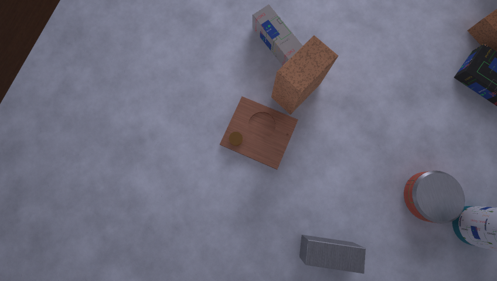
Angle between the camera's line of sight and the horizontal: 79 deg
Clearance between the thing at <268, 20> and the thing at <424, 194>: 29.0 centimetres
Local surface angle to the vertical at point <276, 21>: 90 deg
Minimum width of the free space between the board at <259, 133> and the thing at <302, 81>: 0.5 centimetres
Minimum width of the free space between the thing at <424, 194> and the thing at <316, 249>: 11.2 centimetres
